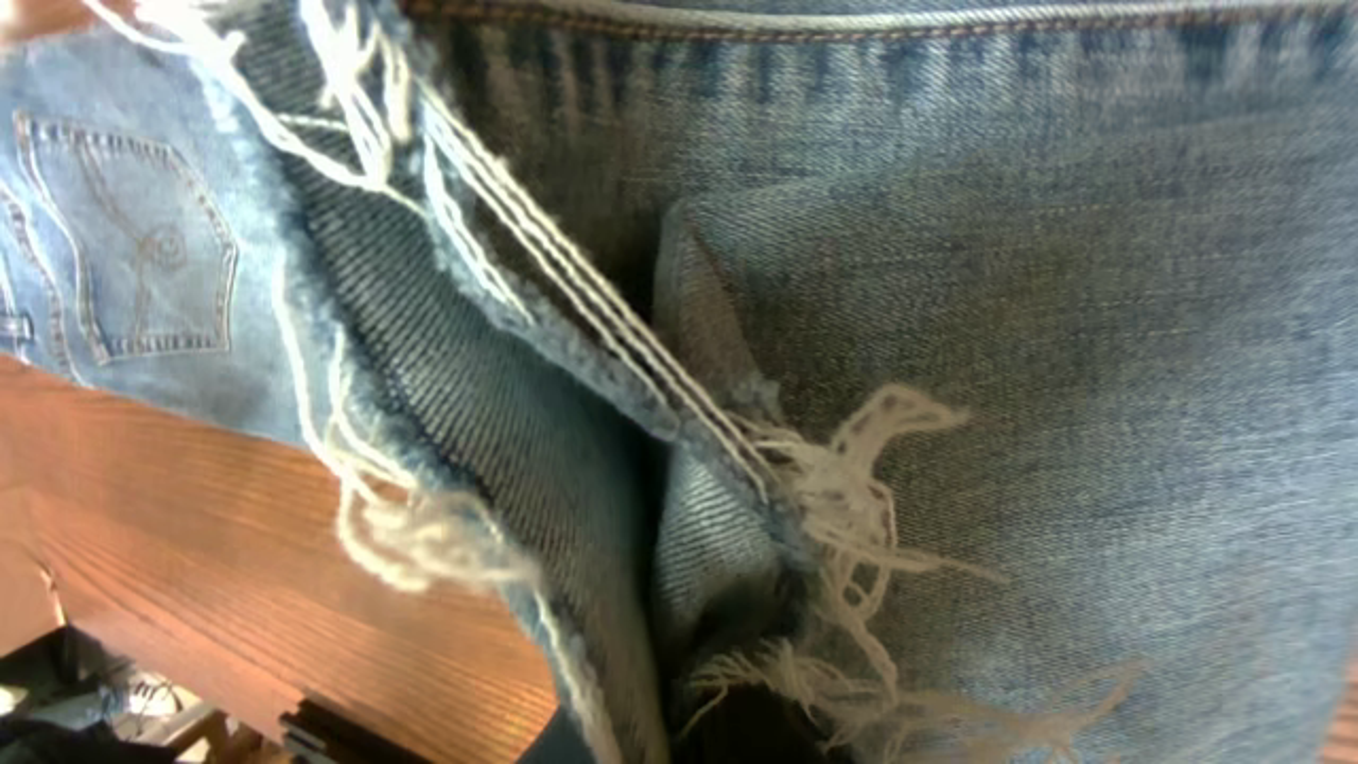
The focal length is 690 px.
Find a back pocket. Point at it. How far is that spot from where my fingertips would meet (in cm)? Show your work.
Where the fingertips would meet: at (671, 631), depth ≈ 9.5 cm
Back pocket: at (143, 223), depth ≈ 38.1 cm
Ahead = object depth − fingertip depth = 38.1 − 9.5 = 28.6 cm
Right of the fingertips ≈ -29.6 cm
Down from the fingertips ≈ -12.1 cm
Distance = √(ahead² + right² + down²) = √(28.6² + (-29.6)² + (-12.1)²) = 42.9 cm
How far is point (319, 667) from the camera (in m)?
0.443
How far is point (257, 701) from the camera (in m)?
0.501
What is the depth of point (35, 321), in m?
0.434
